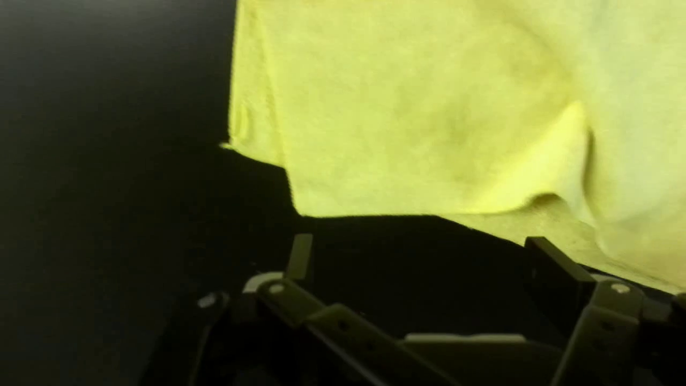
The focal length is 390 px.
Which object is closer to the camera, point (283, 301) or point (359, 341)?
point (359, 341)

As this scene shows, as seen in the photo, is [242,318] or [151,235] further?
[151,235]

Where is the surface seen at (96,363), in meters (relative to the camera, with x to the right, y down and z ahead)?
(-0.207, 0.140, 0.328)

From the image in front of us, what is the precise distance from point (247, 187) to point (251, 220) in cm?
2.3

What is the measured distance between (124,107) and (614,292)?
0.907 feet

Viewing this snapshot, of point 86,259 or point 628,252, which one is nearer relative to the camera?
point 628,252

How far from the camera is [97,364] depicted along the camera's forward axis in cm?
32.8

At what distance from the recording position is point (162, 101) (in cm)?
25.0

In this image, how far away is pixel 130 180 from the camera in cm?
27.1

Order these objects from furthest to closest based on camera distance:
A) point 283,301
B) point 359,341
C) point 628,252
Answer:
1. point 628,252
2. point 283,301
3. point 359,341

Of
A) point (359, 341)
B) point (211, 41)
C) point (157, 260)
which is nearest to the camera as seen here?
point (359, 341)

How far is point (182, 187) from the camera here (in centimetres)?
26.6

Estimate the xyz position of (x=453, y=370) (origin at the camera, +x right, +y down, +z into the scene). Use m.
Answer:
(0.023, 0.038, 0.085)

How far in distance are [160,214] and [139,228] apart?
0.022 m

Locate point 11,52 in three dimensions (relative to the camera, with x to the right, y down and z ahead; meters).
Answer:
(-0.218, -0.094, 0.258)

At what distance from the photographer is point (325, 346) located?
86 mm

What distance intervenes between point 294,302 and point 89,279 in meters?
0.272

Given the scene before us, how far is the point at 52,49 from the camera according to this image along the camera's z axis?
9.93 inches

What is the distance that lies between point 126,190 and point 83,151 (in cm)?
3.9

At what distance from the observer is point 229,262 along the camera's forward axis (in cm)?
28.0

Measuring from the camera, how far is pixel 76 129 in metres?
0.267

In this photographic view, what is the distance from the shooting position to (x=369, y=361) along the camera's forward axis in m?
0.080

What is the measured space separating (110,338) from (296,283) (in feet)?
0.902
